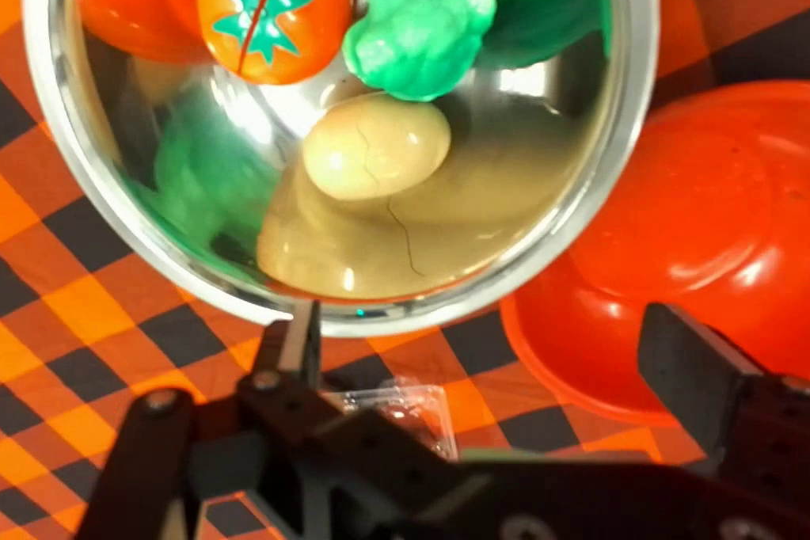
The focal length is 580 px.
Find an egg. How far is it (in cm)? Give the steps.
Location: (380, 146)
Endpoints: (304, 168), (448, 123)
Span in pixels = sqrt((448 - 304)^2 + (168 - 123)^2) = 151 px
True span ≈ 6.4 cm
Distance from the camera = focal length * true span / span in pixels = 580 * 6.4 / 151 = 24.6 cm
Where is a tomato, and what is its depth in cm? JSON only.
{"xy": [315, 38], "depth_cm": 22.1}
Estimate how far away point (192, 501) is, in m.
0.10
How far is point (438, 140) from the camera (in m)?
0.24
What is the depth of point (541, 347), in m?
0.27
